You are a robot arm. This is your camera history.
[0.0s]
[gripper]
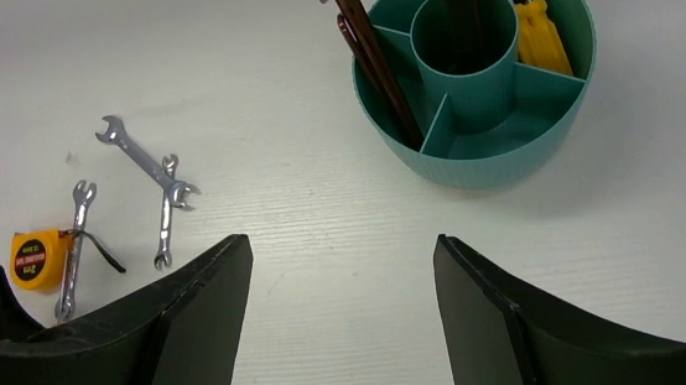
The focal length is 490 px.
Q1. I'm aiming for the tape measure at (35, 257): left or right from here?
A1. Left

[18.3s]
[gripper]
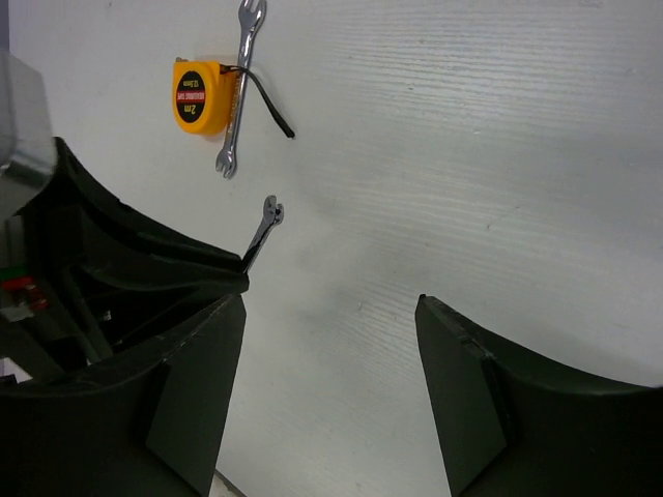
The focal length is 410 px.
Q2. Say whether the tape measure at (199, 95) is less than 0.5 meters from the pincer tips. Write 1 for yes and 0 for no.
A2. 1

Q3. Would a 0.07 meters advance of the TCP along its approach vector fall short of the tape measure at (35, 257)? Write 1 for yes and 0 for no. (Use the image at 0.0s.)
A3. 1

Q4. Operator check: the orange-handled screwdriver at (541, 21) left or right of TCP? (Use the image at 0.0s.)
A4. Right

